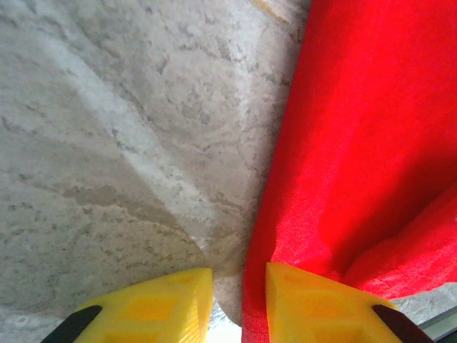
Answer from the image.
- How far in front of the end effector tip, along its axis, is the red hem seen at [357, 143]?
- 0.6in.
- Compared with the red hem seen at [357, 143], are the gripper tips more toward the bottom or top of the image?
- Bottom.
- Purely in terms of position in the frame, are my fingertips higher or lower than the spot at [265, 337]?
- Higher.
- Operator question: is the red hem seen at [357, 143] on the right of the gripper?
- Yes.
